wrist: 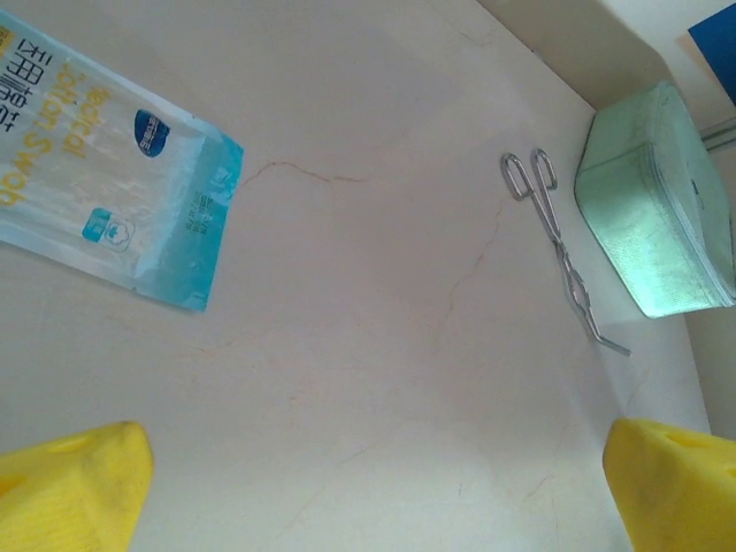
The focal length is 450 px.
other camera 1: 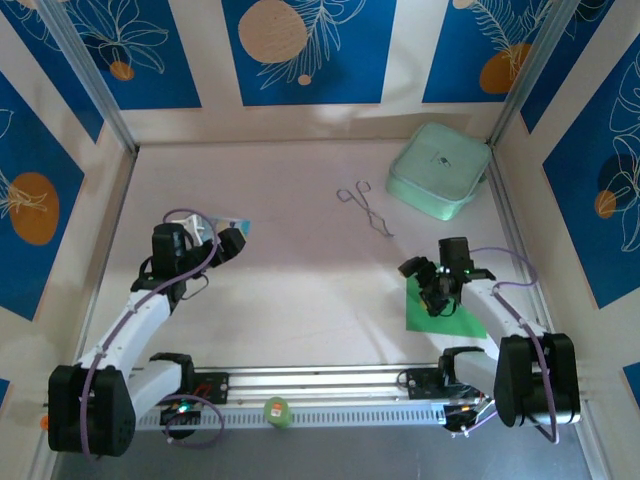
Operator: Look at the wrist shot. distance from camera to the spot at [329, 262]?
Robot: 26.4 centimetres.
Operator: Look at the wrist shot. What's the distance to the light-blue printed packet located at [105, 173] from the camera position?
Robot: 18.5 centimetres.
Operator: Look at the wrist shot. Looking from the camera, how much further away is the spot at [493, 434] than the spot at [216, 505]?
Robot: 13.0 centimetres.
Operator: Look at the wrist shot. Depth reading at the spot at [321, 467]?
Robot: 22.8 centimetres.
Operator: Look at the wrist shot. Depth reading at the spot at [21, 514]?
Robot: 6.2 centimetres.
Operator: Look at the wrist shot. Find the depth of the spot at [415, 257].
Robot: 31.4 centimetres.
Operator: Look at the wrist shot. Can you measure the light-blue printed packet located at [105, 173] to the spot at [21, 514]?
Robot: 15.7 centimetres.
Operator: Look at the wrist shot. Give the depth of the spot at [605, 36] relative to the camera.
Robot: 57.3 centimetres.
